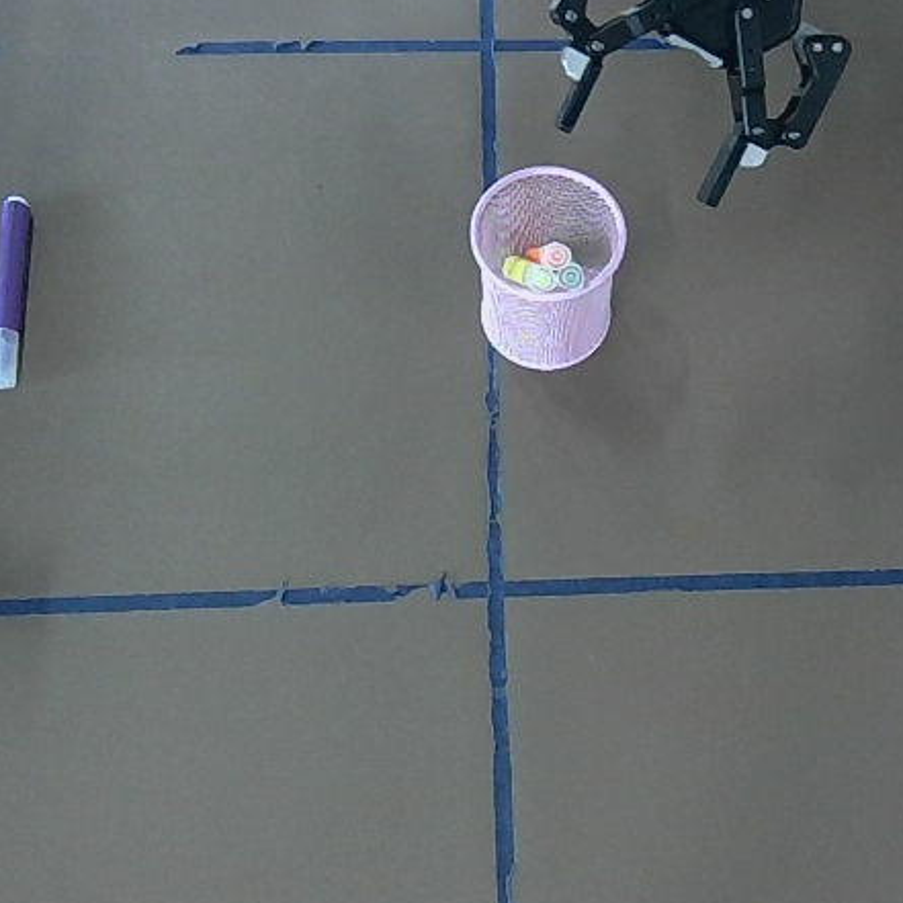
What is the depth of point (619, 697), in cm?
81.1
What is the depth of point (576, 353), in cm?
89.0
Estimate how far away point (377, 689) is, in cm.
80.7
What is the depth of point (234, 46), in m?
0.982
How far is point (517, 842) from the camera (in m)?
0.777
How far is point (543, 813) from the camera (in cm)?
78.1
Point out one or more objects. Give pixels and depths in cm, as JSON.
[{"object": "purple highlighter pen", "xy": [15, 240], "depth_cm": 90.9}]
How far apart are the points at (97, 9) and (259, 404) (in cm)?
33.3
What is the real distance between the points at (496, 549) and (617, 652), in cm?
9.5
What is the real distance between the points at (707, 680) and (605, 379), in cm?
20.1
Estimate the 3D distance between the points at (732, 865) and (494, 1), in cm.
61.1
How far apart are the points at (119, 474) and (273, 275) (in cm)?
16.2
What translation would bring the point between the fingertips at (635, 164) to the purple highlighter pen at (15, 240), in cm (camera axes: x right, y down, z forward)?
-39.3, 1.4, 19.1
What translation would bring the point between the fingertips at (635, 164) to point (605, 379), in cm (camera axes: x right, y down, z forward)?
-1.4, 10.4, 17.5
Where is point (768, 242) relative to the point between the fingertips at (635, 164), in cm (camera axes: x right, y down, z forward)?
9.5, 1.2, 21.9
